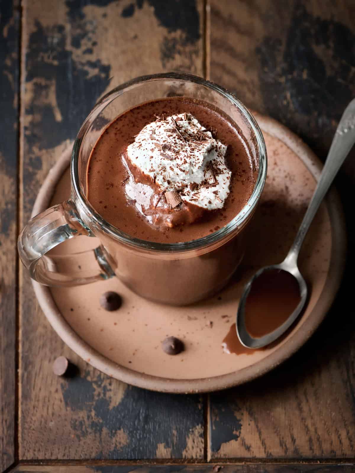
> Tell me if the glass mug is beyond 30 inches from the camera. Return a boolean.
False
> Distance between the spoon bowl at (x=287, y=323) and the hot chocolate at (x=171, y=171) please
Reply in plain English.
Straight-line distance, the spoon bowl at (x=287, y=323) to the hot chocolate at (x=171, y=171): 4.3 inches.
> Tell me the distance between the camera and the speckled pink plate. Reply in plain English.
The depth at the speckled pink plate is 15.6 inches.
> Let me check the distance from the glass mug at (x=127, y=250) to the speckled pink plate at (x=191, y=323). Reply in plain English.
Measured point to point, the glass mug at (x=127, y=250) and the speckled pink plate at (x=191, y=323) are 2.8 inches apart.
